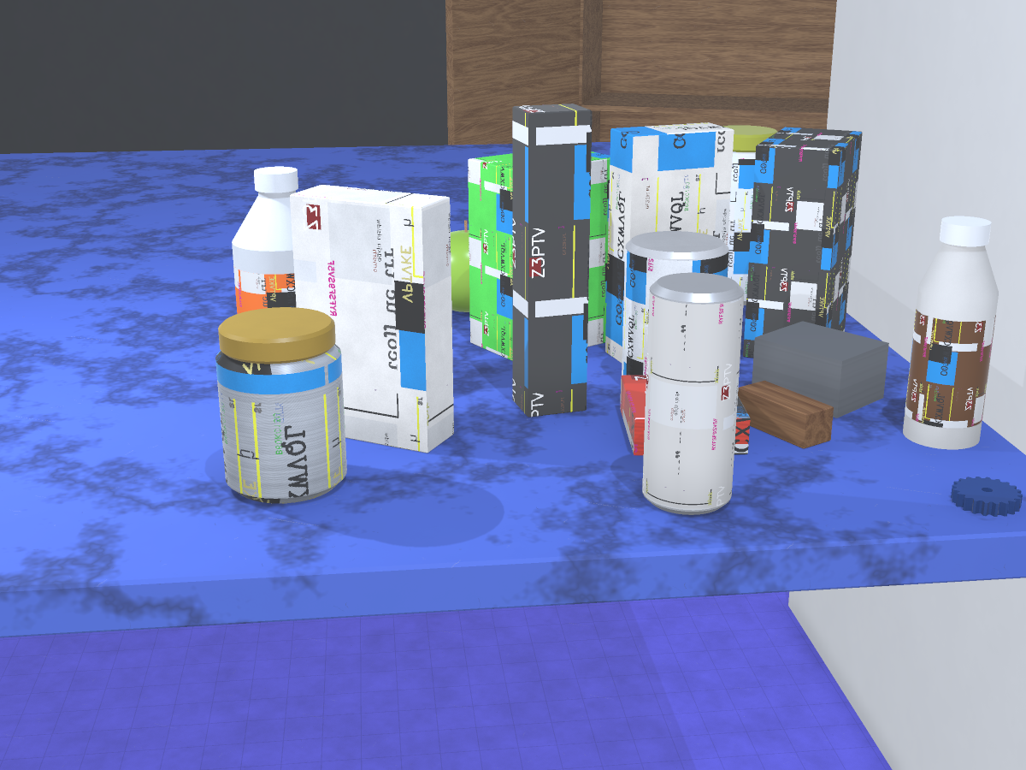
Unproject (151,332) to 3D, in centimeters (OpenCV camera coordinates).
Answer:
(-30.5, -4.4, 109.1)

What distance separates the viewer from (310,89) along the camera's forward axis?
144.43 inches

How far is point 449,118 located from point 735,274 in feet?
4.031

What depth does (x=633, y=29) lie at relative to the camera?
2.769m

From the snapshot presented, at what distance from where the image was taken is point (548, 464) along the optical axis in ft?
2.707

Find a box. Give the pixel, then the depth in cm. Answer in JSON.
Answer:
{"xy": [801, 230], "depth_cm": 97.7}

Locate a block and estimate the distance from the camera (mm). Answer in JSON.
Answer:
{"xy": [787, 414], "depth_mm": 854}

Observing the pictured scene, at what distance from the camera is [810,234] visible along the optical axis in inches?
38.39

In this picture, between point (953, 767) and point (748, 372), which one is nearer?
point (748, 372)

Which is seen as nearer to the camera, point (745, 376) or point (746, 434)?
point (746, 434)

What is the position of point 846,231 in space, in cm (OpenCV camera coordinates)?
(26.4, -12.2, 102.3)

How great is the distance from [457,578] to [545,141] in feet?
0.995

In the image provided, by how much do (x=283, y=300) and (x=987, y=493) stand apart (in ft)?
1.564

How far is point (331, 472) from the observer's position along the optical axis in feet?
2.541

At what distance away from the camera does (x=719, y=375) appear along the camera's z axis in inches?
28.49

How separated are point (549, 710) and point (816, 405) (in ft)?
4.295

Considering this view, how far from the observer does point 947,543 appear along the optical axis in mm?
728

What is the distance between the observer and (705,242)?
0.924 meters

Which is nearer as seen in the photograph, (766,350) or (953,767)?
(766,350)
